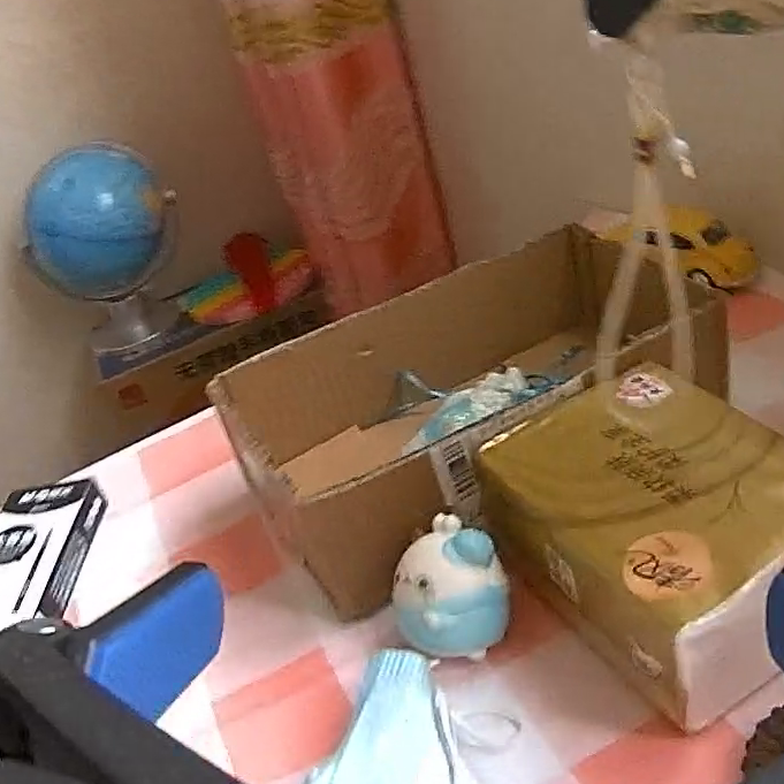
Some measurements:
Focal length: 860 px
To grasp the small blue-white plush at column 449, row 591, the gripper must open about 44 millimeters.
